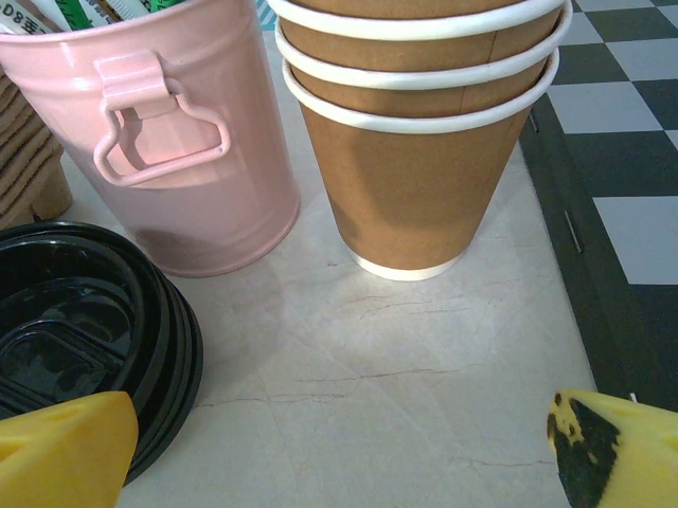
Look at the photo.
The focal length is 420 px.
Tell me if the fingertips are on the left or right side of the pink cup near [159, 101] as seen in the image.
right
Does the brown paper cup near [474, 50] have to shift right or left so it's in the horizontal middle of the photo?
left
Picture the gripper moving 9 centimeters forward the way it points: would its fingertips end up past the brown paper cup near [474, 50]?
Yes
